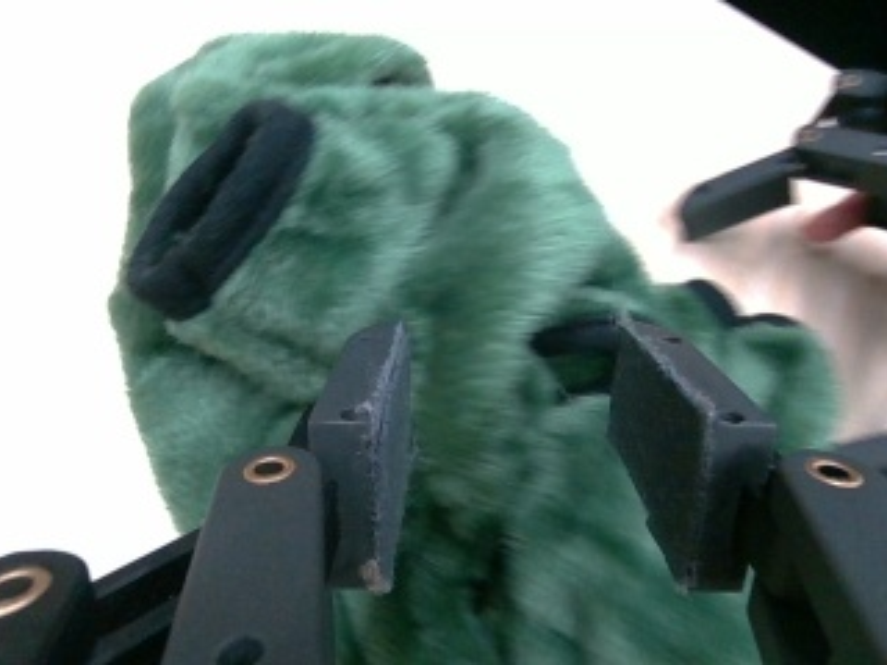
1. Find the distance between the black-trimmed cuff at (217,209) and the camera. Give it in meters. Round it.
About 0.11 m
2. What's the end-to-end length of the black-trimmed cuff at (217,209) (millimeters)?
About 45 mm
